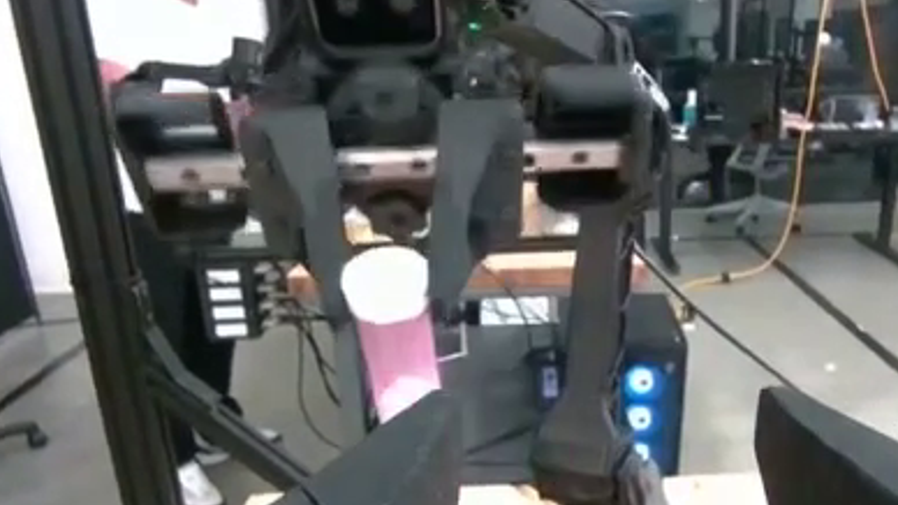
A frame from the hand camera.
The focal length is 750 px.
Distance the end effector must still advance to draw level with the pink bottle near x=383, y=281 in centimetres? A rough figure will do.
11 centimetres
